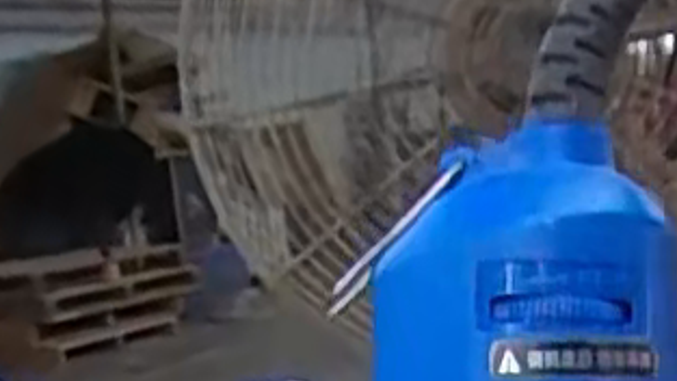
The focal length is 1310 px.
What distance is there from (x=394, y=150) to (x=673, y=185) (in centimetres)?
23.8

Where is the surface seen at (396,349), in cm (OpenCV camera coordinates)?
(0.8, 2.1, 17.3)

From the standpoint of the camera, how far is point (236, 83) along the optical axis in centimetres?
118.8

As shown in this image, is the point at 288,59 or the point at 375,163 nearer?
the point at 375,163

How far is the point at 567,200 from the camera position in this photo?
175 millimetres

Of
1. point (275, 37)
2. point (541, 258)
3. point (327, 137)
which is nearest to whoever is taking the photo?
point (541, 258)

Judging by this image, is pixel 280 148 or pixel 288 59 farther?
pixel 288 59

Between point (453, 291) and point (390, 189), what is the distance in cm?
80.9

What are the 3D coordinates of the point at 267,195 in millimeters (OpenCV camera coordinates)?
(-57, 4, 1048)

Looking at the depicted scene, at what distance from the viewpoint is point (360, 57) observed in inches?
41.74

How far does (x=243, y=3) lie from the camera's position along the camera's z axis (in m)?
1.083

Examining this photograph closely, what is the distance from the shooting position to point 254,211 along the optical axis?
1075 mm

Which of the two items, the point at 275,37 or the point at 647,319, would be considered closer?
the point at 647,319

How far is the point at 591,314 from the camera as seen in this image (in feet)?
0.546

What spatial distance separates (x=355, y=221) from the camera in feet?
3.334

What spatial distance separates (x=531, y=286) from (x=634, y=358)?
16mm

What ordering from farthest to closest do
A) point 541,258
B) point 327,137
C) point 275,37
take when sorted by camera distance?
point 275,37
point 327,137
point 541,258

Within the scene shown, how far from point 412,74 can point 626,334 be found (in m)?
0.885

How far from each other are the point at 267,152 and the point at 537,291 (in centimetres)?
84.8

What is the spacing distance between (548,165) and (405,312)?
0.097 feet

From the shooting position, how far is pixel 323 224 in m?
1.041

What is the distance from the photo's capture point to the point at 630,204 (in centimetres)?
17.7

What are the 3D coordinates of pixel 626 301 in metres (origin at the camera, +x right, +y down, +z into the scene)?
(0.037, 0.014, 0.169)
